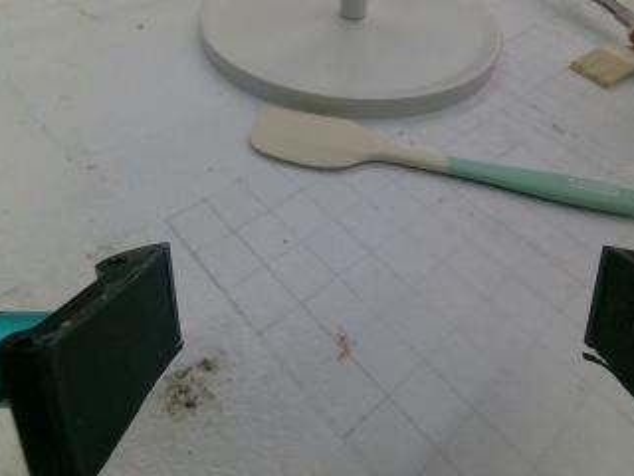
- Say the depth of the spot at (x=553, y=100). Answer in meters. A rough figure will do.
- 0.26 meters
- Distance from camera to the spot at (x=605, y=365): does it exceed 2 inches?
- yes
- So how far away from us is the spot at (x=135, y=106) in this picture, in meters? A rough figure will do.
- 0.25 meters
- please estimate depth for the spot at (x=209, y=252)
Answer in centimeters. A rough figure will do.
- 18 centimeters
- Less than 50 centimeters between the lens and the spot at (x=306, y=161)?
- yes
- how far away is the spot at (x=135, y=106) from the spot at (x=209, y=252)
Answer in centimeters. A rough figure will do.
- 12 centimeters
